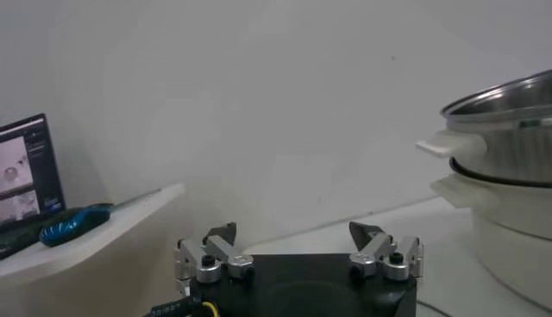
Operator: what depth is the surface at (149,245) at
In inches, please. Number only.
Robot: 29.6
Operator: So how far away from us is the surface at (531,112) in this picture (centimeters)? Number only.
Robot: 23.8
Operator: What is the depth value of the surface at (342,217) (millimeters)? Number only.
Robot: 673
